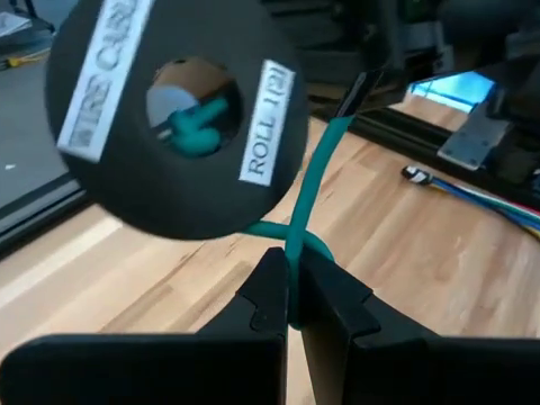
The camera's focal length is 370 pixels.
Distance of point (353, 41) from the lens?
Point (353, 41) sits about 12.6 cm away.
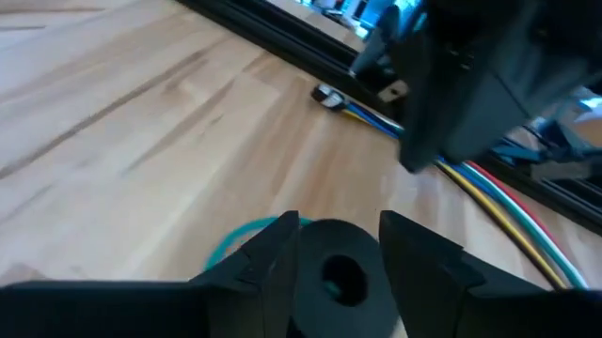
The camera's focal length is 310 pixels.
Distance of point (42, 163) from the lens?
Point (42, 163) sits about 16.7 cm away.
